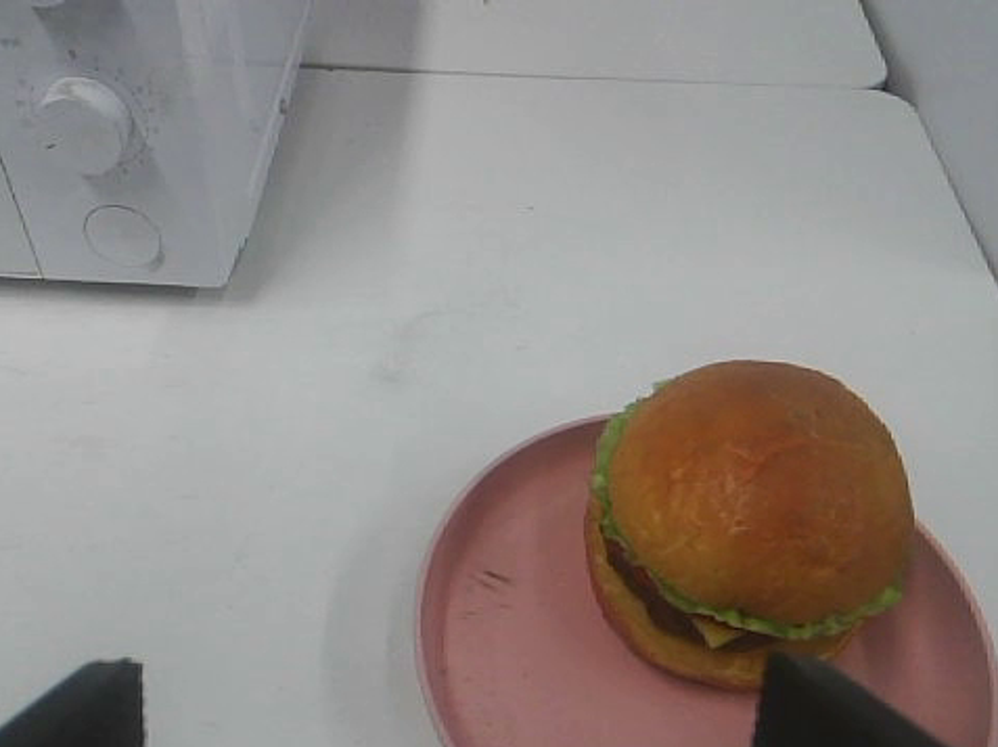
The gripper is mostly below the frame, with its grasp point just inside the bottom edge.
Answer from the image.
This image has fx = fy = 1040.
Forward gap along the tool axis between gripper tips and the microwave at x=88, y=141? approximately 35.0 centimeters
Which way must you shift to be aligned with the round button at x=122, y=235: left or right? left
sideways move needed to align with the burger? 9.3 centimeters to the right
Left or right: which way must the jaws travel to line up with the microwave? left
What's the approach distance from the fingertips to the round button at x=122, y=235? approximately 39.2 centimeters
